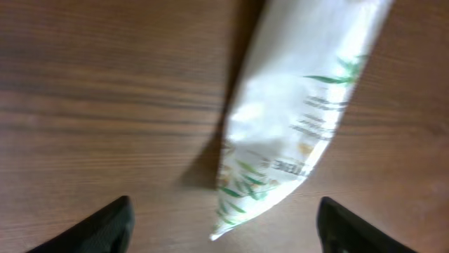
what in-plane offset gets the end effector aligned with the white leaf-printed packet in the wrist cam view
a) 4.7 cm left and 6.3 cm down
b) 4.7 cm right and 6.3 cm down
c) 4.7 cm right and 6.3 cm up
d) 4.7 cm left and 6.3 cm up
-> c
Robot, how far forward along the tool axis is the white leaf-printed packet from your fingertips?
a) 10.5 cm
b) 5.3 cm
-> b
